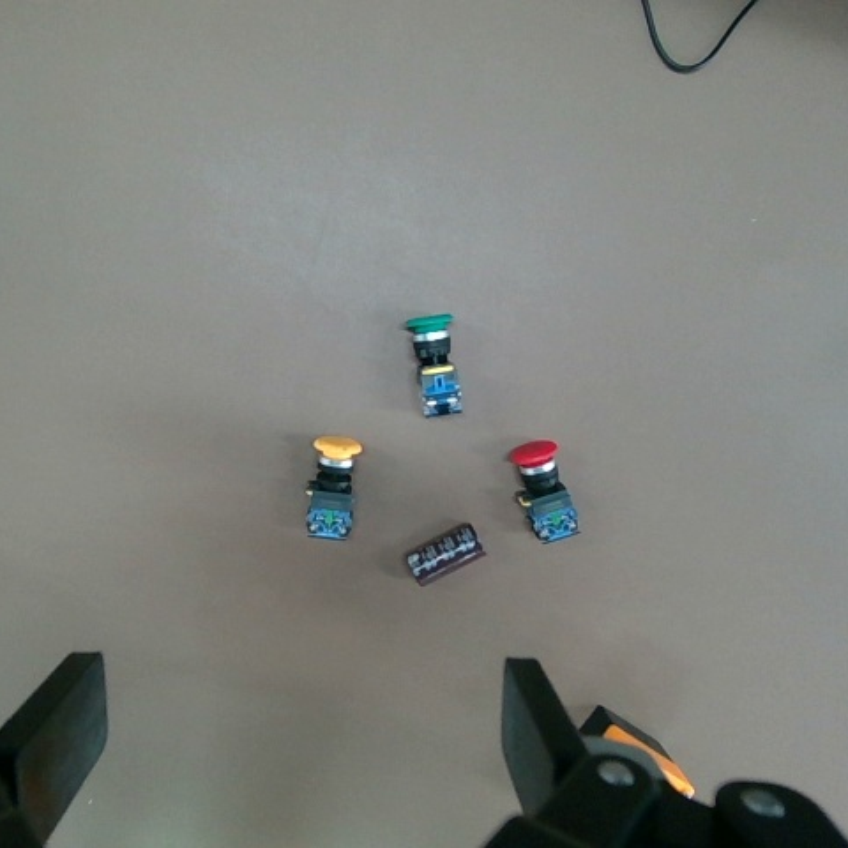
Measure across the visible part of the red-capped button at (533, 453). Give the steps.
Actual span ~ 3.7 cm
Opposite edges: (511, 459), (558, 448)
Apparent span = sqrt((558 - 511)**2 + (459 - 448)**2) = 48 px
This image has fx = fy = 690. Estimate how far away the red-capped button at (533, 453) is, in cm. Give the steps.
Distance = focal length * actual span / apparent span = 690 * 3.7 / 48 = 53.2 cm
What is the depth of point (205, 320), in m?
0.558
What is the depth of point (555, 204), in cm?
54.4
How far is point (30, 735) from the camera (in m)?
0.116
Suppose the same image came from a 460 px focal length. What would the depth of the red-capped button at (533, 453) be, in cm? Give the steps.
Distance = focal length * actual span / apparent span = 460 * 3.7 / 48 = 35.5 cm
